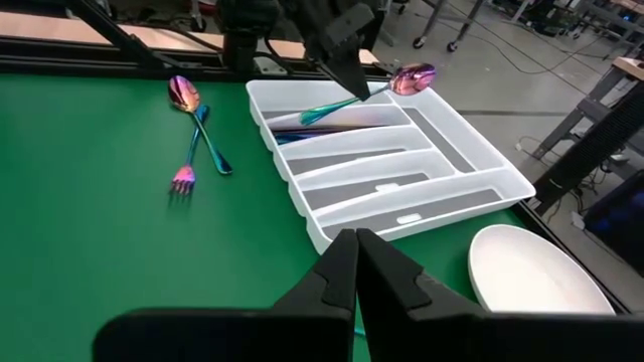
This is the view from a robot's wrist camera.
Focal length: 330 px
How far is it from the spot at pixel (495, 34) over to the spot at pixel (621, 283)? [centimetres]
420.5
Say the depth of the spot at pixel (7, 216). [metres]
0.299
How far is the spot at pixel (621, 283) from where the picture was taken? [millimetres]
1800
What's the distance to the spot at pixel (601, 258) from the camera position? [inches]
74.9
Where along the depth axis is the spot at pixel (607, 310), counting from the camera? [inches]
15.7
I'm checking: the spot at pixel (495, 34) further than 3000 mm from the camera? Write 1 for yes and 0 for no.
1
